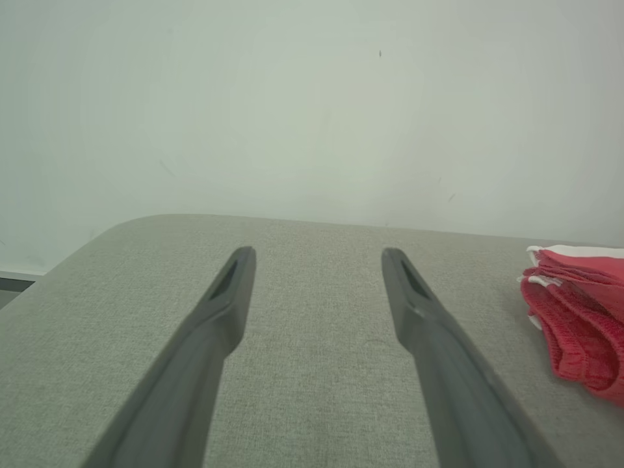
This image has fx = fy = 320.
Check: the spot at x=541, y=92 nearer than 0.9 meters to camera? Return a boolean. true
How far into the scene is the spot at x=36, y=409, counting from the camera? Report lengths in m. approximately 0.201 meters
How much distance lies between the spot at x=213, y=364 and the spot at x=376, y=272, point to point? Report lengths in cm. approximately 29.4 centimeters
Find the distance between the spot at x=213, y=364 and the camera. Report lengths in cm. approximately 7.3 centimeters
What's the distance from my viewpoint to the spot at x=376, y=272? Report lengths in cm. approximately 35.0 centimeters
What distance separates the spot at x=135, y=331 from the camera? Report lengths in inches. approximately 10.4 inches
